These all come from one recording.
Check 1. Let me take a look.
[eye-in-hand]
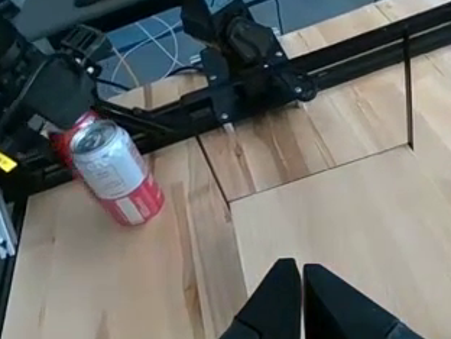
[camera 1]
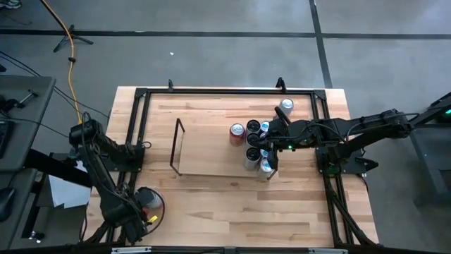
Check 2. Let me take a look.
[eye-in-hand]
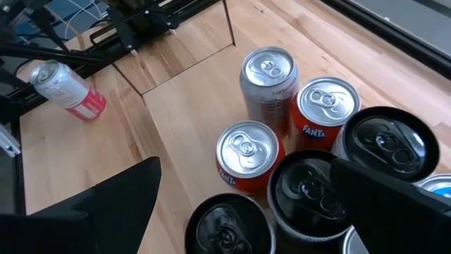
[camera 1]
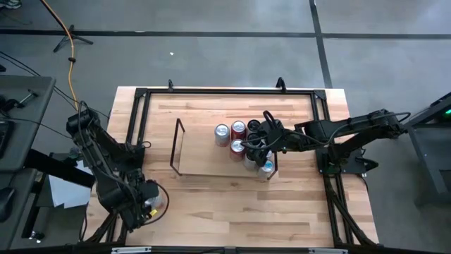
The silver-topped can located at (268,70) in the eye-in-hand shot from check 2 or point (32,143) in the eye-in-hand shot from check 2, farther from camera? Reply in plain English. Point (32,143) in the eye-in-hand shot from check 2 is further away.
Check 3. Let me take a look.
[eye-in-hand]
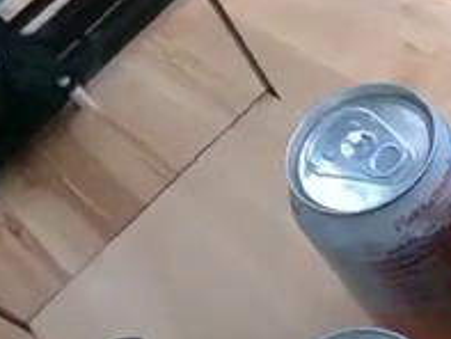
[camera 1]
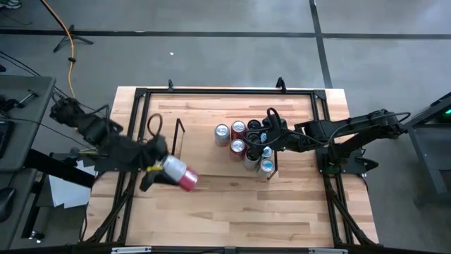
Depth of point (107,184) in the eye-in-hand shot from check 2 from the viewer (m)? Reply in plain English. Roughly 0.074 m.
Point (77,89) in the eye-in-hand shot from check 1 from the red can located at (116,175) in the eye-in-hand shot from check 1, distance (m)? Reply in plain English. The distance is about 0.101 m.
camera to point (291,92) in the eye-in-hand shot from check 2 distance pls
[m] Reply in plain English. Point (291,92) in the eye-in-hand shot from check 2 sits about 0.243 m away.
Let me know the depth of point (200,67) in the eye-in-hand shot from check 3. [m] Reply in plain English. Around 0.589 m.
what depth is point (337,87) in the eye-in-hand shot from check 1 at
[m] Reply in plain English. The camera is 0.661 m from point (337,87) in the eye-in-hand shot from check 1.
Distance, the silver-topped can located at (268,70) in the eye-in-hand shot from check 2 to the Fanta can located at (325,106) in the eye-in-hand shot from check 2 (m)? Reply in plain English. About 0.070 m, straight-line.
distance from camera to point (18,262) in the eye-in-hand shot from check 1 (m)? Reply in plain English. It's 0.608 m away.
